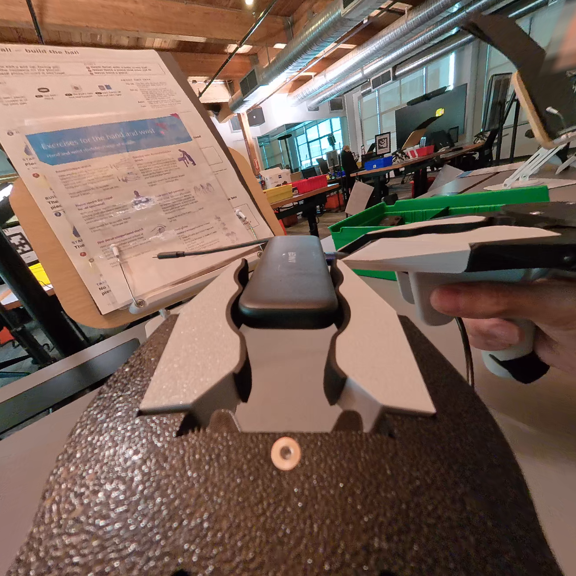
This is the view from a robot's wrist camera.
Prompt: distance camera the dark grey USB hub located at (288, 280)
Round it.
Response: The range from the camera to the dark grey USB hub located at (288, 280) is 11 cm.

Prompt: depth of the green bin located at (434, 209)
Round it.
Response: The green bin located at (434, 209) is at a depth of 51 cm.

Prompt: How do the spot at pixel (526, 417) and the spot at pixel (529, 207) compare, which is closer to the camera?
Response: When the spot at pixel (526, 417) and the spot at pixel (529, 207) are compared by distance to the camera, the closer is the spot at pixel (529, 207).

